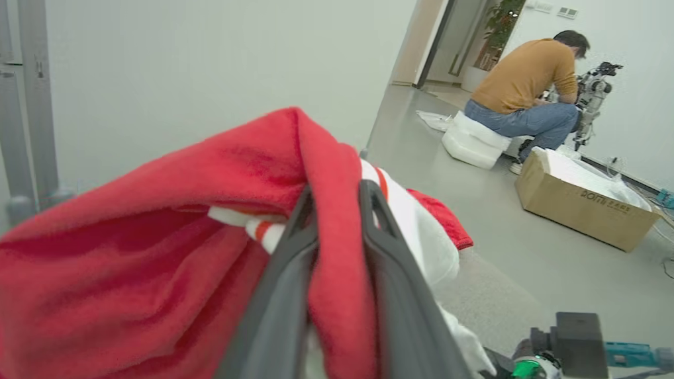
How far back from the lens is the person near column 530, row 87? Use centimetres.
Roughly 192.8 cm from the viewpoint.

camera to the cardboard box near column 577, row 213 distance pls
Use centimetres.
169.4 cm from the camera.

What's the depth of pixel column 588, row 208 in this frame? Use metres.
Roughly 1.665 m from the viewpoint.

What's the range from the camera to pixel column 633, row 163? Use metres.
It's roughly 2.911 m from the lens.

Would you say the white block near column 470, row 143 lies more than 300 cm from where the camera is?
no

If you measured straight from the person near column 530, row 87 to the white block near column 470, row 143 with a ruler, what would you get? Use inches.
Looks like 18.8 in.

